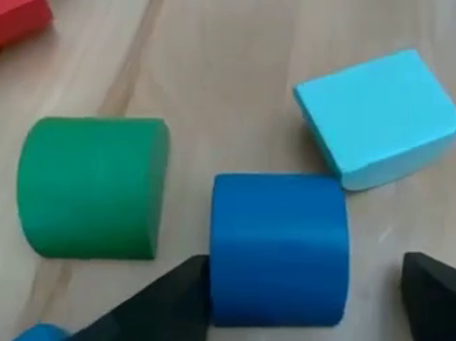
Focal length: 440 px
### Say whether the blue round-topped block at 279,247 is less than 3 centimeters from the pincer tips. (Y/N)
Y

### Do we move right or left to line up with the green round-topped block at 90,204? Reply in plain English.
The side of the gripper that the green round-topped block at 90,204 is on is the left.

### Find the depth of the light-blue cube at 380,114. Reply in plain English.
Looking through the camera, the light-blue cube at 380,114 is about 11.0 centimeters away.

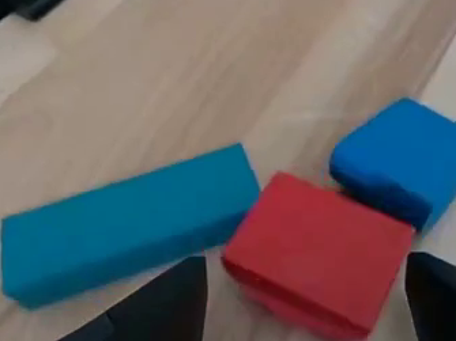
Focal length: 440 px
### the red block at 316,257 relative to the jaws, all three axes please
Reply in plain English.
To bring the fingertips to the red block at 316,257, the gripper must move 0.3 centimeters right, 0.7 centimeters up and 0.4 centimeters back.

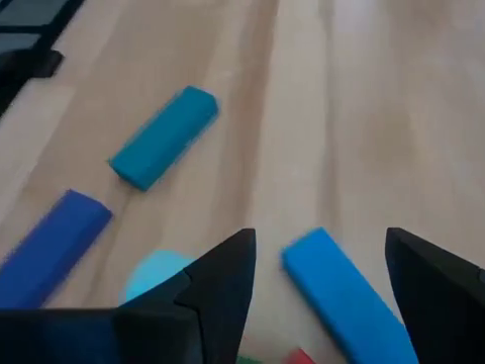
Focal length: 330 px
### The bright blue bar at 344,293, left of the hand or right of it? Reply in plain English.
Relative to my fingers, the bright blue bar at 344,293 is on my right.

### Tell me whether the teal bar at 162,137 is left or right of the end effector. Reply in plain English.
Aligning the TCP with the teal bar at 162,137 requires a shift to the left.

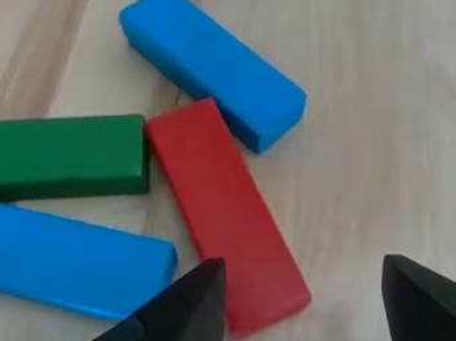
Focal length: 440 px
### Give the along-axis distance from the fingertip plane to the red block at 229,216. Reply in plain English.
The approach-axis offset between the TCP and the red block at 229,216 is 2.8 centimeters.

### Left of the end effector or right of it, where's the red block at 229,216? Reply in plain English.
Aligning the TCP with the red block at 229,216 requires a shift to the left.

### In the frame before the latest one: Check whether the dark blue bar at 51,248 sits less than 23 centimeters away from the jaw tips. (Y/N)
Y

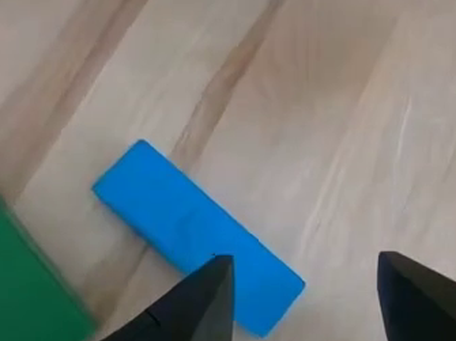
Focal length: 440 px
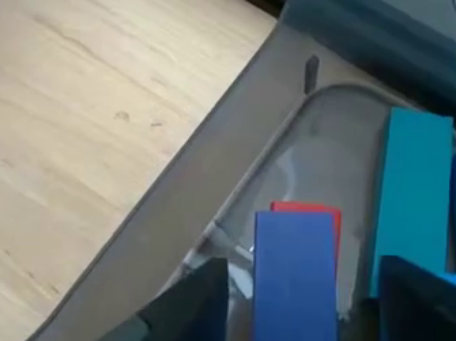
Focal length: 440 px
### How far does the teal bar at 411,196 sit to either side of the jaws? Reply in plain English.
The TCP must translate sideways to align with the teal bar at 411,196, by 4.2 centimeters right.

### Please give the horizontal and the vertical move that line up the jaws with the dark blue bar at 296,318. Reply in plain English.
Centering the claw on the dark blue bar at 296,318 means moving it 0.1 centimeters left and 1.6 centimeters down.

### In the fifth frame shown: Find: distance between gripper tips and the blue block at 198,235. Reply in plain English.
The gap between the jaw tips and the blue block at 198,235 is about 4.7 centimeters.

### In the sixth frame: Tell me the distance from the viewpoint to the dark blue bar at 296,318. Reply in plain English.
The depth of the dark blue bar at 296,318 is 11.8 centimeters.

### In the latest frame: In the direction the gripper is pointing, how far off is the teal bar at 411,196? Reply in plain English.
Along the gripper's pointing direction, the teal bar at 411,196 lies ahead of the fingertips by 4.8 centimeters.

